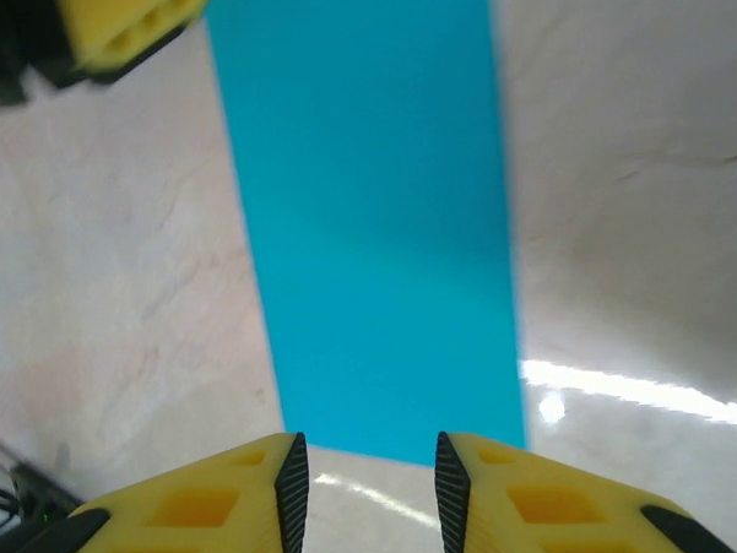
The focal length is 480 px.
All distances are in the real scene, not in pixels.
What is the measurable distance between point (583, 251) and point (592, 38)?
0.047 m

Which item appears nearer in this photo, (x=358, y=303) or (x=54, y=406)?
(x=358, y=303)

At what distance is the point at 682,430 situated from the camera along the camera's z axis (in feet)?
0.371

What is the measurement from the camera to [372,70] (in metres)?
0.135

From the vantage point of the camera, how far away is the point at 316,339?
0.175 metres

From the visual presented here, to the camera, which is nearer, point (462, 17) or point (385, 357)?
point (462, 17)

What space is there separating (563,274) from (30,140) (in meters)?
0.292

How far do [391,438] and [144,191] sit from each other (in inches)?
5.98

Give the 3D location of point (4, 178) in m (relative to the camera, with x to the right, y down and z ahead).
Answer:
(-0.231, -0.062, 0.300)

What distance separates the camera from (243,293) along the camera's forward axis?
193 mm

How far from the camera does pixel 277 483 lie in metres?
0.071

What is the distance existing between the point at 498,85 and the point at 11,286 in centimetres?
36.9

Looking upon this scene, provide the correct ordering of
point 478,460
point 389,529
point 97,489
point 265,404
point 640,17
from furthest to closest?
point 97,489 > point 265,404 > point 389,529 > point 640,17 > point 478,460

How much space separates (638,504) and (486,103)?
0.304 ft

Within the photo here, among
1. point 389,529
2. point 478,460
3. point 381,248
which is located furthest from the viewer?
point 389,529

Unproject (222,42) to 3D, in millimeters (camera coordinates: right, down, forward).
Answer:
(-50, -81, 165)

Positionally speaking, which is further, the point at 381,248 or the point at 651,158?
the point at 381,248

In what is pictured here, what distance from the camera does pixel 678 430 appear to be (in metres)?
0.113

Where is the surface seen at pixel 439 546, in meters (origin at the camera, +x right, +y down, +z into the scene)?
(0.025, 0.094, 0.167)

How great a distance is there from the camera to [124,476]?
1.018 feet

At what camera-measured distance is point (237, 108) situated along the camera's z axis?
0.169 metres

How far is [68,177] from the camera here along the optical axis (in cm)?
25.3

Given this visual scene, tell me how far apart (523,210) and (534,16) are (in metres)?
0.044
